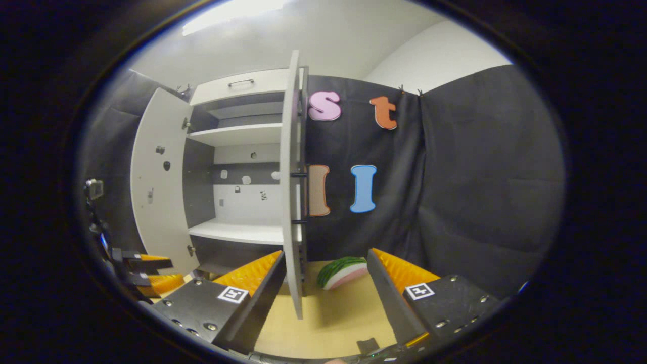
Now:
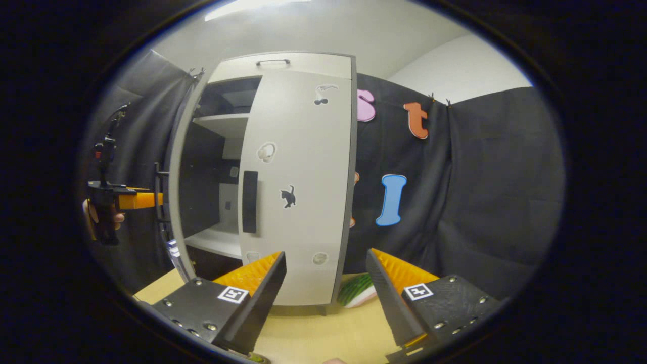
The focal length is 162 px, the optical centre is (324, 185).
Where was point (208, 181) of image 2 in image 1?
[204, 183]
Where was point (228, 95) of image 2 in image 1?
[212, 112]
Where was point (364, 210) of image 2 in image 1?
[338, 199]
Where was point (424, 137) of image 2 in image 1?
[393, 128]
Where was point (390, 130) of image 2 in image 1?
[357, 125]
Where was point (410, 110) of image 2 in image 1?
[376, 105]
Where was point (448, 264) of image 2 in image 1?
[433, 251]
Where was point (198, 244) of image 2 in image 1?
[199, 233]
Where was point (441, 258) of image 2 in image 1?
[425, 245]
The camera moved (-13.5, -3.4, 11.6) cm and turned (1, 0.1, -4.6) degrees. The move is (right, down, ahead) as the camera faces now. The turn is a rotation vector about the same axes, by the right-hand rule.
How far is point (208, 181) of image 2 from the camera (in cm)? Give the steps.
In image 1: (204, 183)
Lens distortion: too large to triangulate
Estimated depth ≈ 52.9 cm
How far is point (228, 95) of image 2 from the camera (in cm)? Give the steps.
In image 1: (212, 112)
Lens distortion: too large to triangulate
Estimated depth ≈ 46.8 cm
